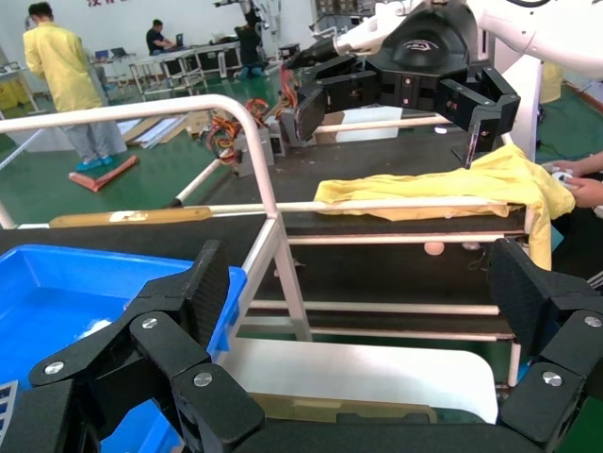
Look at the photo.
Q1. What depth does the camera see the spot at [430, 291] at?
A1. Roughly 1439mm.

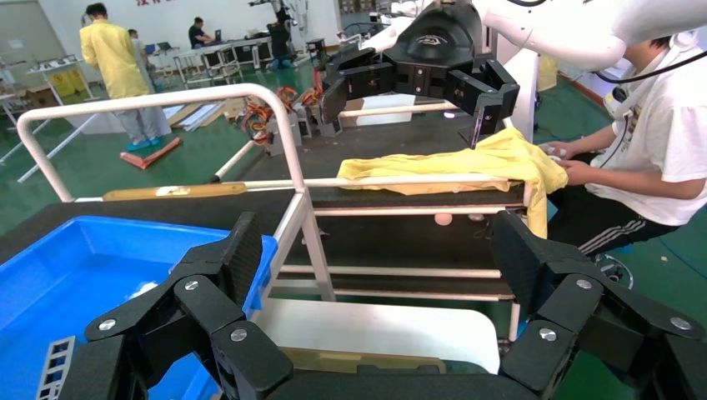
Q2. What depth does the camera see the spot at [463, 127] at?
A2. Roughly 1557mm.

